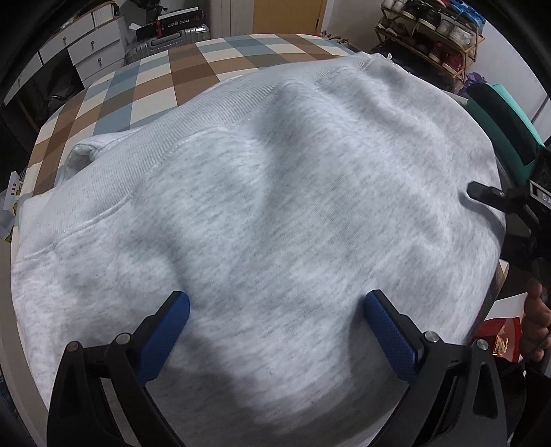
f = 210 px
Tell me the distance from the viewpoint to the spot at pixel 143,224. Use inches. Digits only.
4.1
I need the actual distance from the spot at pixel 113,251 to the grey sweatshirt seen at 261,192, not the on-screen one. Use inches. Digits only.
3.9
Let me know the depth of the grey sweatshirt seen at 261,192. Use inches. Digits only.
4.4
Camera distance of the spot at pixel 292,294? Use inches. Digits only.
3.8
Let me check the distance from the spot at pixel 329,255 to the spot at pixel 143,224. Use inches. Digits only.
4.1
